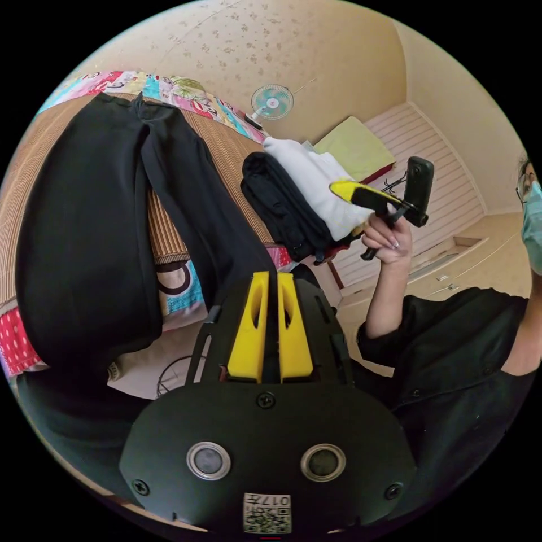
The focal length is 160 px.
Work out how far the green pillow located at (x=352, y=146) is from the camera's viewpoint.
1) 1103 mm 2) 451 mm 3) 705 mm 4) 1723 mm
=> 4
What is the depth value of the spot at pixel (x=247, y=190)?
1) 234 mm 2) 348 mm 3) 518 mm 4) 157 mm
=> 3
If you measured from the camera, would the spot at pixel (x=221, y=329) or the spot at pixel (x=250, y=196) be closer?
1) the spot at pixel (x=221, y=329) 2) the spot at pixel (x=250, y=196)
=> 1
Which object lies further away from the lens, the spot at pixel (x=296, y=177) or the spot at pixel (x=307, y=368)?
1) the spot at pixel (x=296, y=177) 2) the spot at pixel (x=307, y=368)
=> 1
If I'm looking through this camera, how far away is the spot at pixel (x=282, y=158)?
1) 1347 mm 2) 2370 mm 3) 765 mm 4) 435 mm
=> 4
